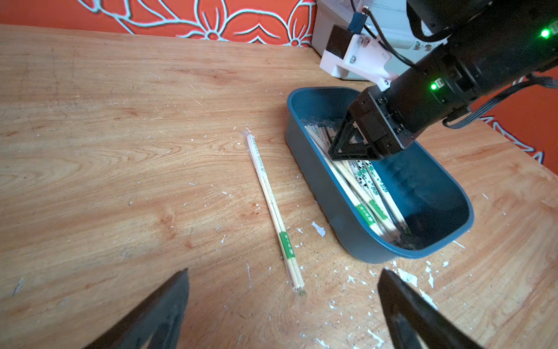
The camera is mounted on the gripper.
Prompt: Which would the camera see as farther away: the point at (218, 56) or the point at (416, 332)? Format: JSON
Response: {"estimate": "point at (218, 56)"}

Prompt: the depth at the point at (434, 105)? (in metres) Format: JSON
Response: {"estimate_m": 0.175}

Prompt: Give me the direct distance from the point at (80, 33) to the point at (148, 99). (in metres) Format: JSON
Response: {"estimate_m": 0.232}

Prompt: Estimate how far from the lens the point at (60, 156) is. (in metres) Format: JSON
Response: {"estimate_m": 0.220}

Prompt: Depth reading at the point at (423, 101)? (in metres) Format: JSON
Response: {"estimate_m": 0.179}

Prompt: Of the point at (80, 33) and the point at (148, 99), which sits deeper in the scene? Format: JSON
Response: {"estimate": "point at (80, 33)"}

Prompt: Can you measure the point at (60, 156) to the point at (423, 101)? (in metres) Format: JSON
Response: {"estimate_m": 0.385}

